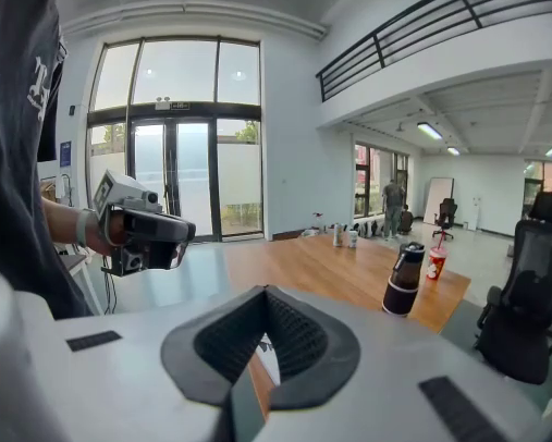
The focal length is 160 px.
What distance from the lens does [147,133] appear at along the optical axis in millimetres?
2297

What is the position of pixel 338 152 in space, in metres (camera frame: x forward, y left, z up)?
(3.598, -1.495, 1.594)

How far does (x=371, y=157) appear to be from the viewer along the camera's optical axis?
449.8 centimetres

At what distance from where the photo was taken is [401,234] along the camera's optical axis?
411.9cm

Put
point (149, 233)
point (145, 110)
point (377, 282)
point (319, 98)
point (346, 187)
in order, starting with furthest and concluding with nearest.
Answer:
point (346, 187) > point (319, 98) > point (145, 110) > point (377, 282) > point (149, 233)

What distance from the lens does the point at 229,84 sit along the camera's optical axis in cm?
263.7

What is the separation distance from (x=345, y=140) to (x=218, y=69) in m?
3.348

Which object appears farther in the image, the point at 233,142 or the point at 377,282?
the point at 233,142

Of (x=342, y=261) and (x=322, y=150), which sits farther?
(x=322, y=150)

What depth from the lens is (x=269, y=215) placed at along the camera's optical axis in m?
3.291

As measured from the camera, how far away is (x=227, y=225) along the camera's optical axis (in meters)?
3.324

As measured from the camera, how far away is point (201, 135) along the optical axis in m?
2.713

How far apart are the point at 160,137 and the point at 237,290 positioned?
3.244 m

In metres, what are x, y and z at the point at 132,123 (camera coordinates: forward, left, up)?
(2.114, 2.695, 1.794)

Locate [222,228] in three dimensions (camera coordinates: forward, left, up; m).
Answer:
(3.295, 1.103, -0.156)

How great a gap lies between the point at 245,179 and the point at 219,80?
218.6cm

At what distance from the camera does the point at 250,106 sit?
289.0cm

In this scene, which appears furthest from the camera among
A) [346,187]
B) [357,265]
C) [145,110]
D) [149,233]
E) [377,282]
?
[346,187]

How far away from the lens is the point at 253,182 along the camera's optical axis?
333.4 cm

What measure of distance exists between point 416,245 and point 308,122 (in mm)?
3550

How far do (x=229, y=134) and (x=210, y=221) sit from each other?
5.914 feet

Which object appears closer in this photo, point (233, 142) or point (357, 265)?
point (357, 265)

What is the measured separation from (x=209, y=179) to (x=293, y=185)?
5.555ft
